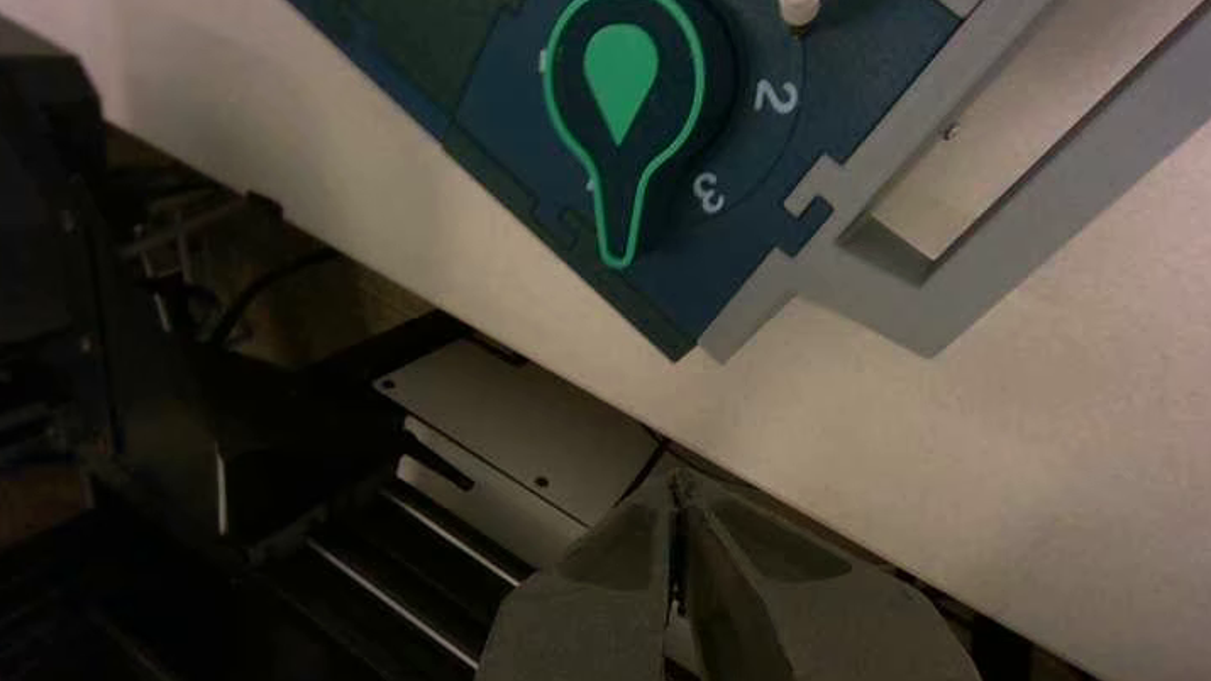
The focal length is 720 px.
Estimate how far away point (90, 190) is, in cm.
30.4
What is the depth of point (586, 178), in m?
0.197
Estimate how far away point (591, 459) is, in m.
0.516
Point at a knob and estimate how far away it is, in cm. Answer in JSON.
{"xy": [637, 49], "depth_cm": 15.8}
